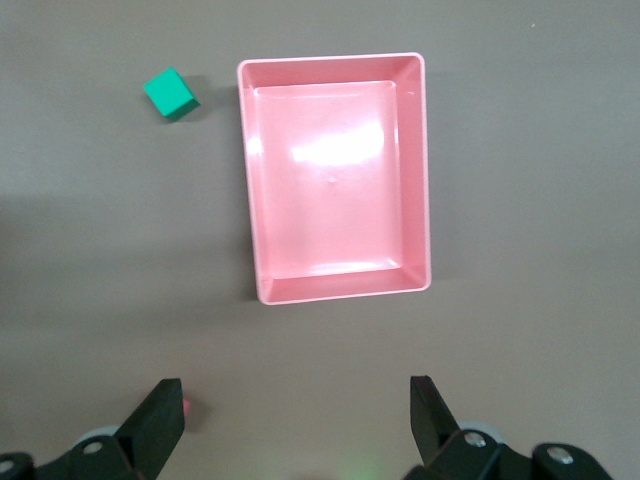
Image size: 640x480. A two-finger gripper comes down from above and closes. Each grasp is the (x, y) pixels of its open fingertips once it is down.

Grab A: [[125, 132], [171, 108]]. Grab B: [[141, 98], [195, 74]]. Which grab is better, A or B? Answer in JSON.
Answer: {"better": "B", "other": "finger_hits_object"}

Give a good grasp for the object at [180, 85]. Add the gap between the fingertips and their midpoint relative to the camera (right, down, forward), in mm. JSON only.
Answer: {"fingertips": [[154, 110], [195, 83]], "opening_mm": 71, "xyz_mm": [-212, -208, 553]}

